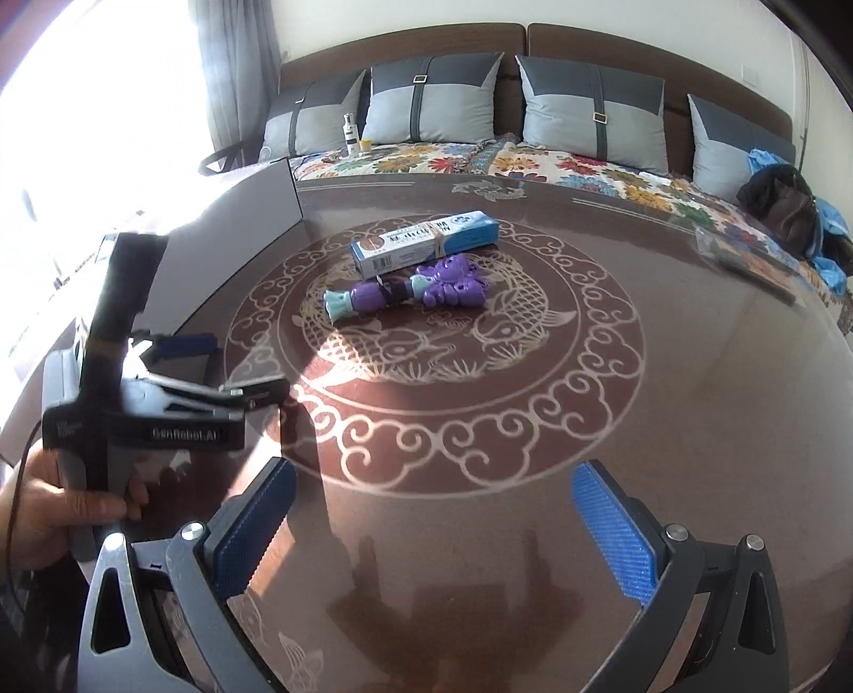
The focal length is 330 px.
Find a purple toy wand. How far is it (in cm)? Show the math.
Position in the image: (451, 282)
Edges: (324, 296), (483, 278)
Apparent size = √((483 - 324)² + (296 - 278)²) = 160 px
Actual size ≈ 12.5 cm
Depth = focal length · actual size / apparent size = 330 · 12.5 / 160 = 25.8 cm
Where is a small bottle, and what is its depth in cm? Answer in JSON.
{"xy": [351, 131], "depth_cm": 92.9}
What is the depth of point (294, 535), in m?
0.144
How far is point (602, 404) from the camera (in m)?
0.182
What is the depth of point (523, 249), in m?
0.308
